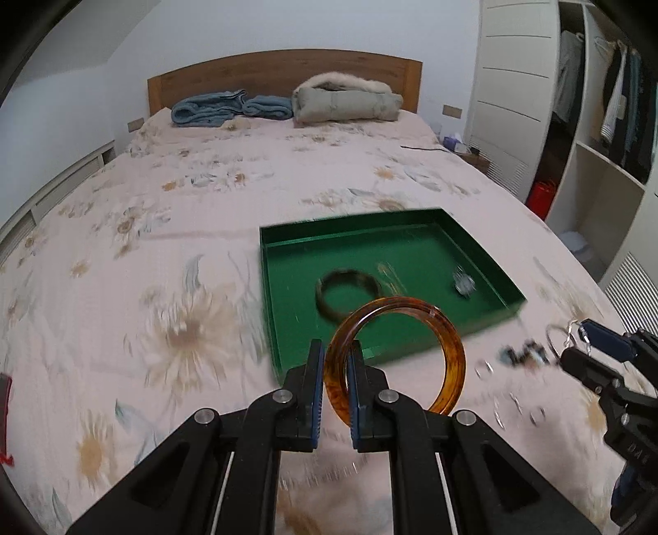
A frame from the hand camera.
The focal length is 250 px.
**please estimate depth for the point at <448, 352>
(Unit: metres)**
0.122 m.

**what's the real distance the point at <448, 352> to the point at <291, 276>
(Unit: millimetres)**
224 mm.

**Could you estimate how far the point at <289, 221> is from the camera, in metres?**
0.398 m.

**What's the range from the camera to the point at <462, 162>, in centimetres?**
81.6 cm.

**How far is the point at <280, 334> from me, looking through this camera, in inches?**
9.8 in.

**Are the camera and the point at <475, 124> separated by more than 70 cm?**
Yes.

